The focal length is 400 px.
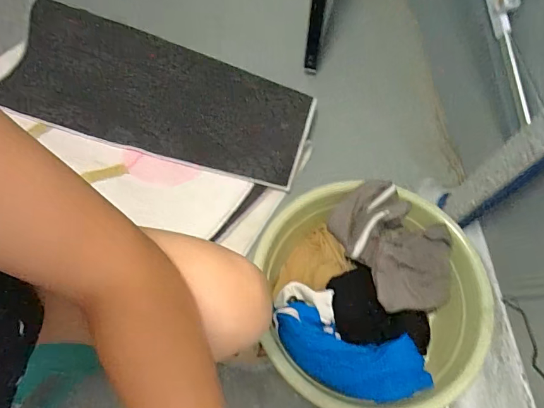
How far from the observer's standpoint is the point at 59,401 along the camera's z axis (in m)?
0.701

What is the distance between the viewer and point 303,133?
0.876 m

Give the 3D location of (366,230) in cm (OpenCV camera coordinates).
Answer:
(15.1, 4.2, 64.6)

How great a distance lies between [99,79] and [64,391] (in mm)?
686

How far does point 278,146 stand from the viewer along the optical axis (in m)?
0.898

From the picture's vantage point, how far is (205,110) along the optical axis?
3.008ft

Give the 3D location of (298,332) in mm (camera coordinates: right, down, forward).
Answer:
(43, 208, 651)

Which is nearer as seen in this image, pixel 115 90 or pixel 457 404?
pixel 457 404

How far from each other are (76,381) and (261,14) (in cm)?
127.3

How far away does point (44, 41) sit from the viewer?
0.962m

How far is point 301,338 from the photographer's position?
0.651 meters

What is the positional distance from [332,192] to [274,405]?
15.68 inches

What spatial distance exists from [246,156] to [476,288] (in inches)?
20.68

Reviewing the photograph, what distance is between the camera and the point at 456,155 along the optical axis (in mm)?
958

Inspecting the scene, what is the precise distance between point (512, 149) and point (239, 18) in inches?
45.01

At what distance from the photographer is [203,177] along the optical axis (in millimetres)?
911

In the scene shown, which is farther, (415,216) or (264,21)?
(264,21)

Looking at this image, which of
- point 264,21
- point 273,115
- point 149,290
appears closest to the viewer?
point 149,290

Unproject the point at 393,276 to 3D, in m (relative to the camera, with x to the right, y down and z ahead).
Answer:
(0.193, 0.115, 0.638)

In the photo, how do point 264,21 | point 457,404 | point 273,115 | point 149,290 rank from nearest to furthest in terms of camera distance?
point 149,290 < point 457,404 < point 273,115 < point 264,21

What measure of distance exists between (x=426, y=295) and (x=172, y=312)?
19.35 inches

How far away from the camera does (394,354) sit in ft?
2.076

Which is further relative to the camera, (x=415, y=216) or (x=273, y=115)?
(x=273, y=115)
